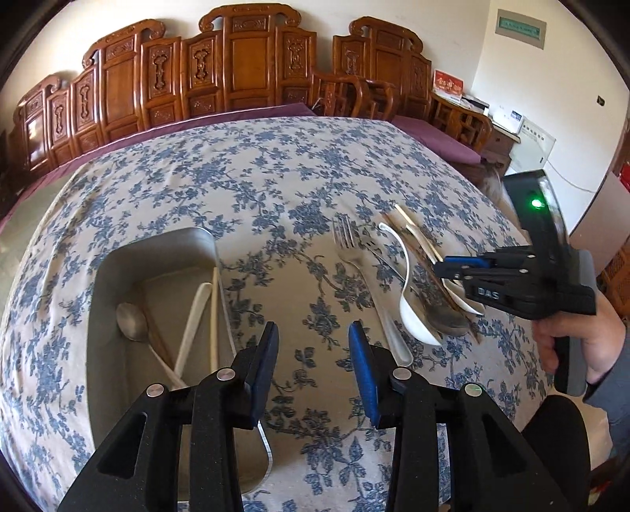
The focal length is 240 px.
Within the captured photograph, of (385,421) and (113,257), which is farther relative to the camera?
(113,257)

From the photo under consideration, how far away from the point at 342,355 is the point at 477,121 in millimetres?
1480

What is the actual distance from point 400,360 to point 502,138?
1711 millimetres

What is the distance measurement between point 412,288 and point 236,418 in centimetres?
22.7

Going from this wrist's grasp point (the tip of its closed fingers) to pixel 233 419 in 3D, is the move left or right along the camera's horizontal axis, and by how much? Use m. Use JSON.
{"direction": "left", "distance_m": 0.026}

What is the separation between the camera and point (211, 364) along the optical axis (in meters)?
0.174

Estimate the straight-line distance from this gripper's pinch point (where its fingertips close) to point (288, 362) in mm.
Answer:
73

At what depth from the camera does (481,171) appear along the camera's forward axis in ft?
3.374

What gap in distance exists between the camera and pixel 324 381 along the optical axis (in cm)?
17.9

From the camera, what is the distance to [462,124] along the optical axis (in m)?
1.035

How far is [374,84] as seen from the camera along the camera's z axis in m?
0.715

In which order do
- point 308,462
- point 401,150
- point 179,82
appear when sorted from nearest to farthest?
point 308,462 < point 401,150 < point 179,82

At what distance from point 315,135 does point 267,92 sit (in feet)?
2.664

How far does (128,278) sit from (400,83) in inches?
65.23

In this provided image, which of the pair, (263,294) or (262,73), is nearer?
(263,294)

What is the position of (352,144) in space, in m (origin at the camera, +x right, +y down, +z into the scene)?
(0.086, -0.276, 0.488)

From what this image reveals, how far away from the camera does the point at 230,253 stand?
0.832 feet

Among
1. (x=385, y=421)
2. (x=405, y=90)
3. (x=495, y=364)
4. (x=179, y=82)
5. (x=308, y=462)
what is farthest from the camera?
(x=405, y=90)

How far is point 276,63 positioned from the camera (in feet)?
2.948

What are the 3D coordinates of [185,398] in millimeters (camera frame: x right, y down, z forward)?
(-45, 45, 66)

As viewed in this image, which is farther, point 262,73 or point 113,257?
point 262,73

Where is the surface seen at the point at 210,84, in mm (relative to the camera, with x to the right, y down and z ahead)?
(-523, -916, 866)

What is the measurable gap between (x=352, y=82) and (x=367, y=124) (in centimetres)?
25.0

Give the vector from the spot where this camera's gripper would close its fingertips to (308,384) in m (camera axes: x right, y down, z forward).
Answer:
(-0.005, 0.058, 0.046)

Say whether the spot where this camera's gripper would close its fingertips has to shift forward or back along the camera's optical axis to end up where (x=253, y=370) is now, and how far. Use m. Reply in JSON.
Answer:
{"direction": "back", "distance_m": 0.046}

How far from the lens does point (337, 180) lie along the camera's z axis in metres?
0.371

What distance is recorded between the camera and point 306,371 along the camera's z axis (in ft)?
0.603
